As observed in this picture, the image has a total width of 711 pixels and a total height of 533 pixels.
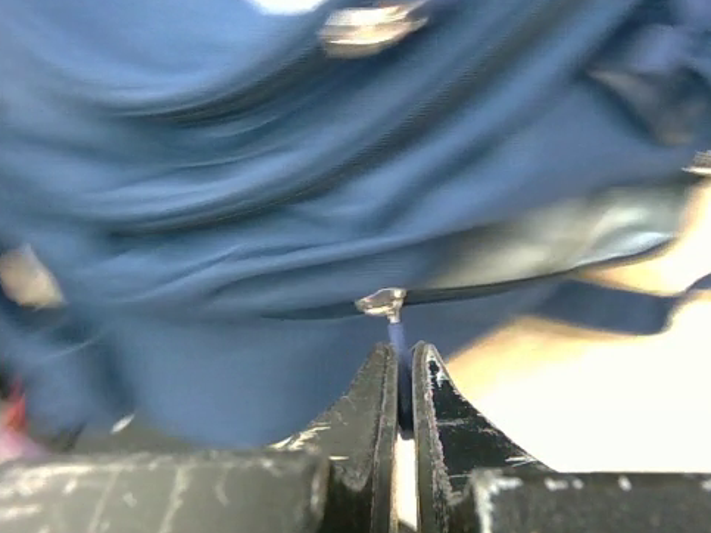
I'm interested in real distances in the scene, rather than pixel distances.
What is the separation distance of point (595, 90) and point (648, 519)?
17.2 centimetres

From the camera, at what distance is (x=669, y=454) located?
0.823 ft

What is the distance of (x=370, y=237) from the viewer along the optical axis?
167 millimetres

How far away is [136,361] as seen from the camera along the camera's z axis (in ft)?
0.641

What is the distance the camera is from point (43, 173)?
0.542 feet

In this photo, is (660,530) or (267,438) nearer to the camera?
(660,530)

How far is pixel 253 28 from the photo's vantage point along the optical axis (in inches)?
5.59

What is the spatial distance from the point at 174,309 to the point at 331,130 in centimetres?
7.1

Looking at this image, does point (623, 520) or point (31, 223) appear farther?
point (31, 223)

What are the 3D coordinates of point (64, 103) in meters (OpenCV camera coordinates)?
(-0.074, -0.041, 0.156)

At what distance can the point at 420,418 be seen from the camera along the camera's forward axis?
93mm

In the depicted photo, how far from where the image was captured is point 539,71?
0.539ft

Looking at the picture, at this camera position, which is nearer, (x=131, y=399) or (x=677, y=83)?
(x=677, y=83)

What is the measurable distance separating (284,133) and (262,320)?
0.192 ft

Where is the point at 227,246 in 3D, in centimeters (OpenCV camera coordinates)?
(-3.5, -0.5, 16.4)

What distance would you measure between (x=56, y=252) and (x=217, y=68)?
0.255 feet

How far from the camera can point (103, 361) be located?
8.04 inches
